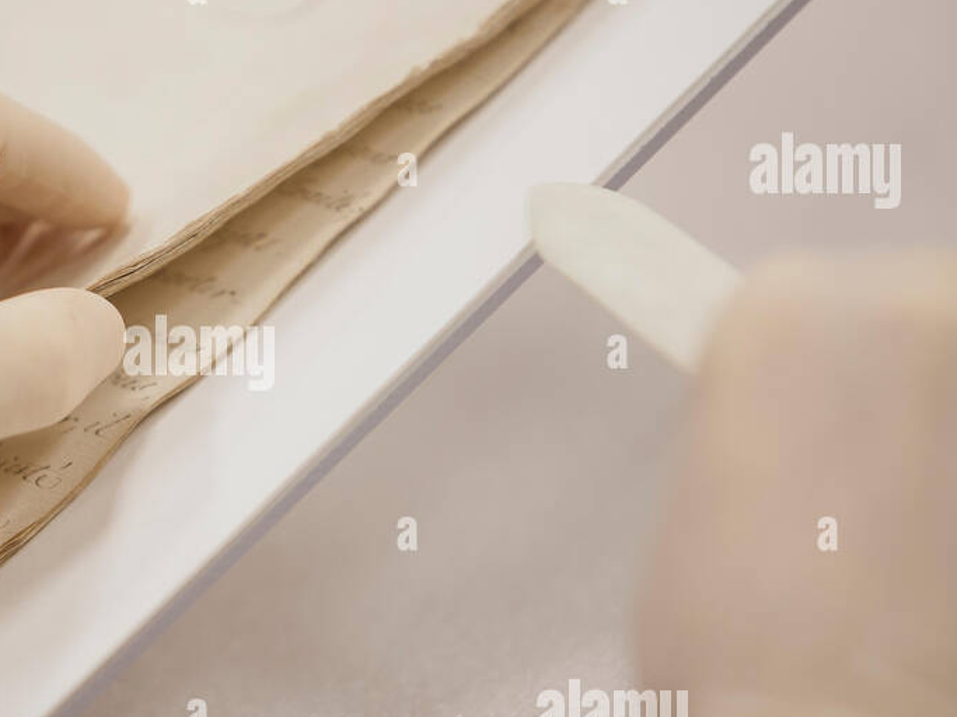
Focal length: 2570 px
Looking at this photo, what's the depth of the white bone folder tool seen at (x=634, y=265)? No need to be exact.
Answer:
48 cm.
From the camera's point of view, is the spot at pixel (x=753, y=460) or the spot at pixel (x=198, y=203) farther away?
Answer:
Farther: the spot at pixel (x=198, y=203)
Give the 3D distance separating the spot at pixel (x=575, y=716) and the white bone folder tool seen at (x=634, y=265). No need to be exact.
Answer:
Roughly 11 cm.
